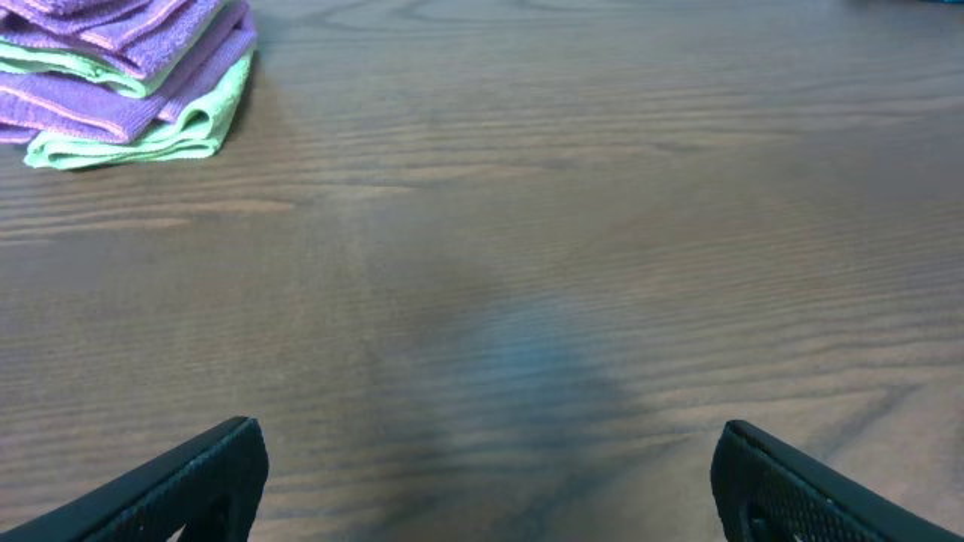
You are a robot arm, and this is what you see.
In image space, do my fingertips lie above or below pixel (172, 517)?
Above.

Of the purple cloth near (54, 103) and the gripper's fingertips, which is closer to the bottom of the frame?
The gripper's fingertips.

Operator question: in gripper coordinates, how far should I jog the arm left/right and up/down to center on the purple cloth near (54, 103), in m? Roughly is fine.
0.26 metres to the left, then 0.04 metres up.

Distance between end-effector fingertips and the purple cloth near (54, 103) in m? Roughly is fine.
0.35 metres.

